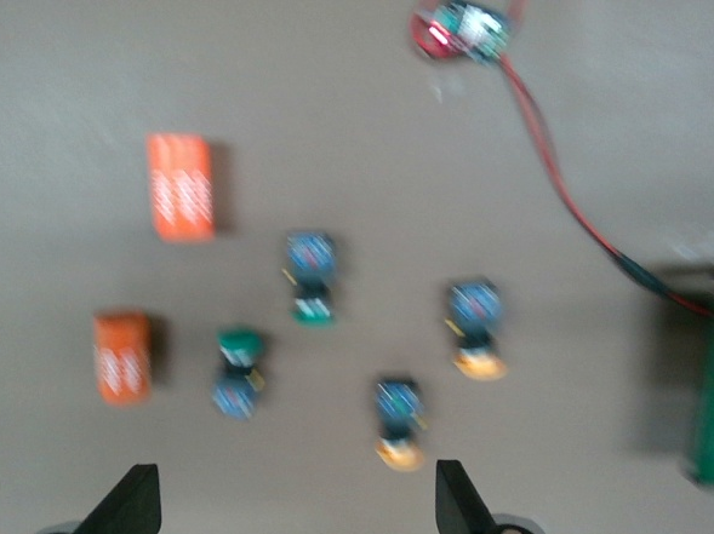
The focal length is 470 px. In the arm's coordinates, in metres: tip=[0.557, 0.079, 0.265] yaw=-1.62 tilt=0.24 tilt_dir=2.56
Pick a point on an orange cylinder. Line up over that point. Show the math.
Orange cylinder: pixel (178, 158)
Going straight down, the gripper lands at: (355, 276)
Offset right in the picture: about -0.139 m
Offset up in the picture: about 0.105 m
Picture right, in the arm's axes = (cos(yaw), sin(yaw)) = (cos(-1.62), sin(-1.62)) = (-0.049, -0.999)
Picture up, in the arm's axes = (-sin(yaw), cos(yaw)) = (0.999, -0.049)
Move = offset right * picture right + offset up * picture up = -0.139 * (-0.049, -0.999) + 0.105 * (0.999, -0.049) = (0.112, 0.134) m
New position = tip + move = (0.557, 0.079) + (0.112, 0.134) = (0.669, 0.213) m
Length of the move = sqrt(0.112^2 + 0.134^2) = 0.175 m
Lined up already (within 0.02 m)? 0.175 >= 0.02, so no
